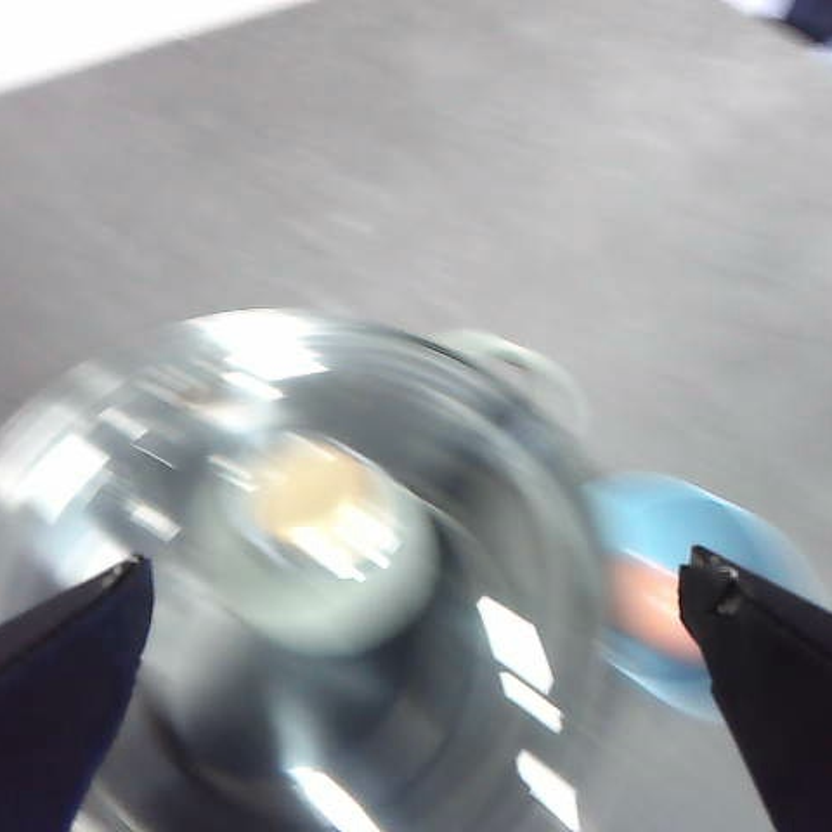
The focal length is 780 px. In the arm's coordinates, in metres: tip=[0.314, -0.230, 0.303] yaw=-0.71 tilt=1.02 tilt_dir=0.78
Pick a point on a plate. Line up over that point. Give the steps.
Plate: pixel (685, 510)
Spot straight below the gripper: below the picture
Gap right in the picture ≈ 0.168 m
Gap up in the picture ≈ 0.165 m
Picture right, in the arm's axes = (cos(yaw), sin(yaw)) = (cos(-0.71), sin(-0.71)) = (0.758, -0.652)
Picture up, in the arm's axes = (-sin(yaw), cos(yaw)) = (0.652, 0.758)
Move = gap right * picture right + gap up * picture up = 0.168 * (0.758, -0.652) + 0.165 * (0.652, 0.758) = (0.235, 0.016) m
Goal = tip + move = (0.314, -0.230) + (0.235, 0.016) = (0.549, -0.214) m
Distance to move = sqrt(0.235^2 + 0.016^2) = 0.236 m
Lined up to begin with (within 0.02 m)? 0.236 >= 0.02, so no
